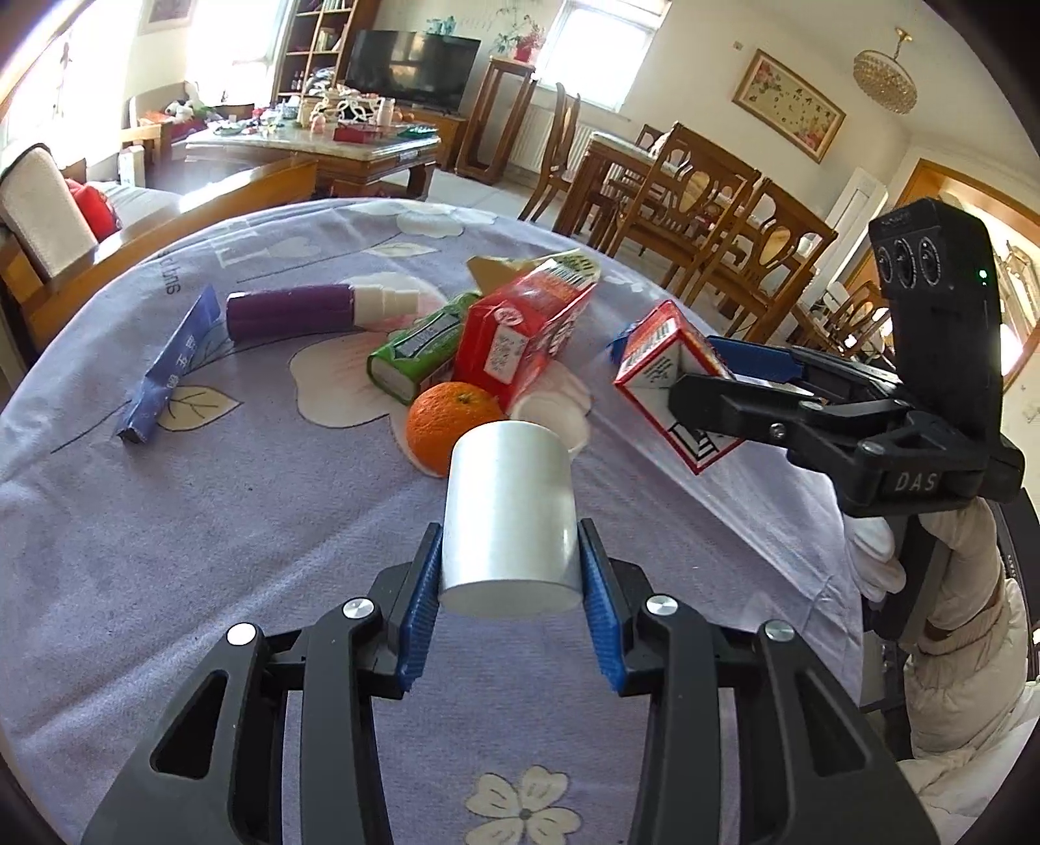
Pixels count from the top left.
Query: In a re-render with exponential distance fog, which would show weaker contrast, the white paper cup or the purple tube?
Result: The purple tube.
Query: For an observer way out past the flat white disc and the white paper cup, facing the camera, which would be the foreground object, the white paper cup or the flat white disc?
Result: The flat white disc.
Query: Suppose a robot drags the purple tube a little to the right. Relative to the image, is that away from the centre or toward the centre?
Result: Toward the centre.
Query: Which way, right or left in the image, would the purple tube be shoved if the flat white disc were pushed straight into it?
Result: Left.
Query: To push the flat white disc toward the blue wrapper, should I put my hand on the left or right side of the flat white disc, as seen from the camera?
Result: Right.
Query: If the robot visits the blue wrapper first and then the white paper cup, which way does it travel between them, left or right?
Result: Right.
